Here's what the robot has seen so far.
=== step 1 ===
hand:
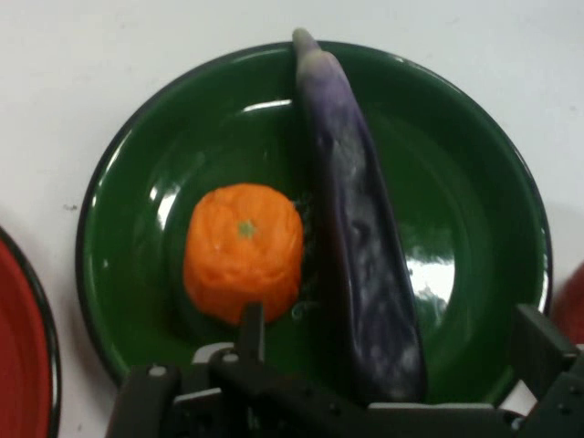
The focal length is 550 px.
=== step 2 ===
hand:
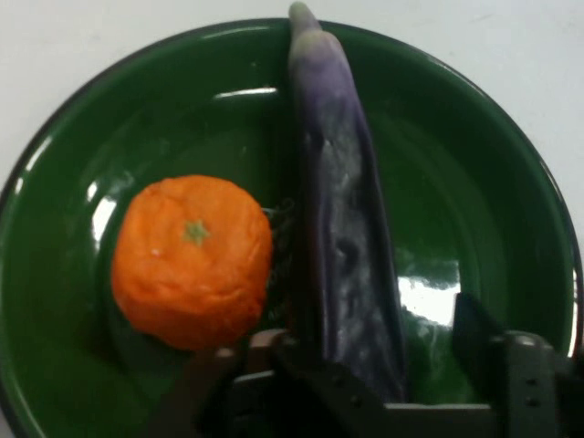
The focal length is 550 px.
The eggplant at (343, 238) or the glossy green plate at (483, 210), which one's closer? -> Depth-wise, of the glossy green plate at (483, 210) and the eggplant at (343, 238), the nearer is the eggplant.
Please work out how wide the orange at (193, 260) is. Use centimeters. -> The width of the orange at (193, 260) is 5.5 cm.
